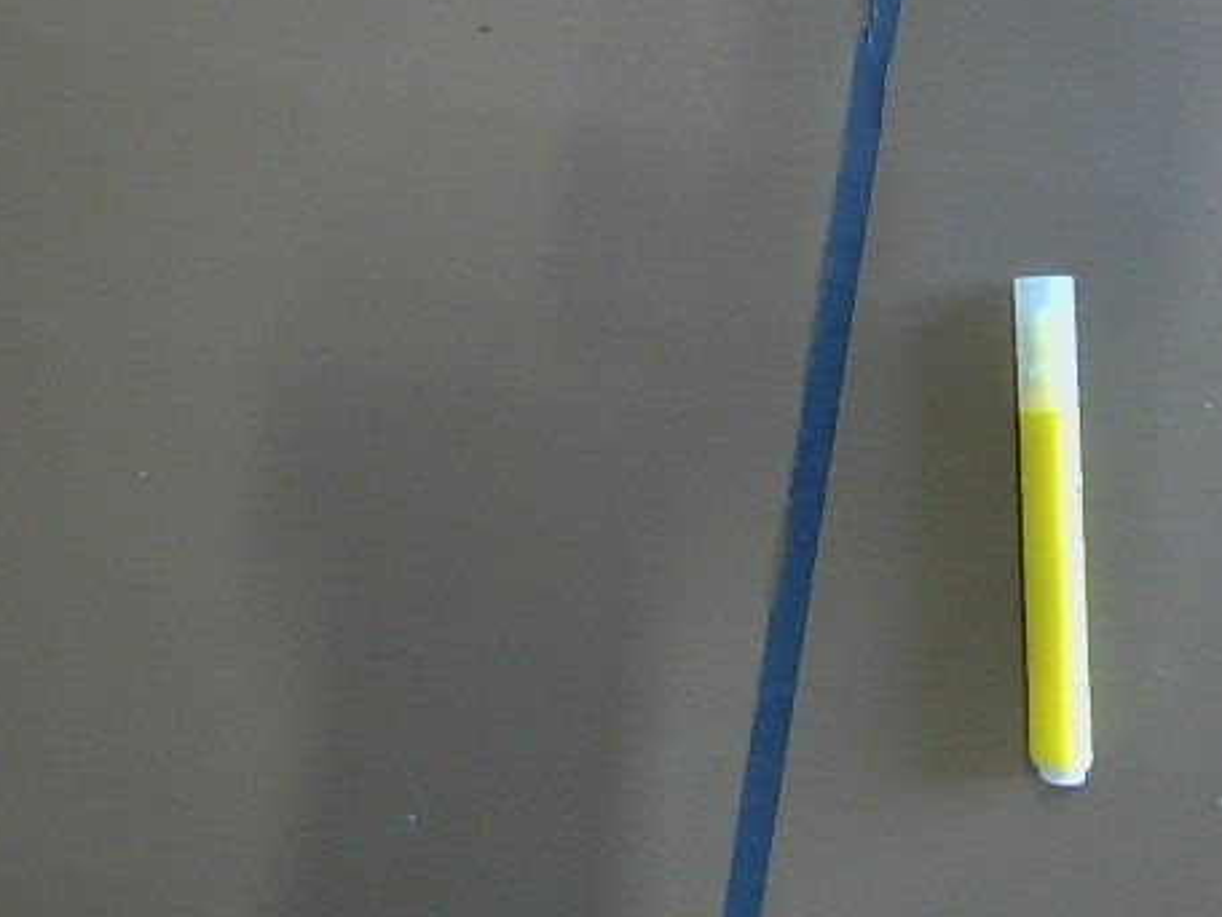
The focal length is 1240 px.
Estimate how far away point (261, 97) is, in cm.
35.4
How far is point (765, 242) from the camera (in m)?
0.344
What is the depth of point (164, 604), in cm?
34.7
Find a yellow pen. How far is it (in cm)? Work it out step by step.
Position in the image: (1054, 545)
Edge pixels: (1042, 276), (1062, 785)
Size in the image = √((1062 - 1042)² + (785 - 276)²) = 509 px
True size ≈ 13.4 cm
Distance = focal length · true size / size in the image = 1240 · 13.4 / 509 = 32.6 cm
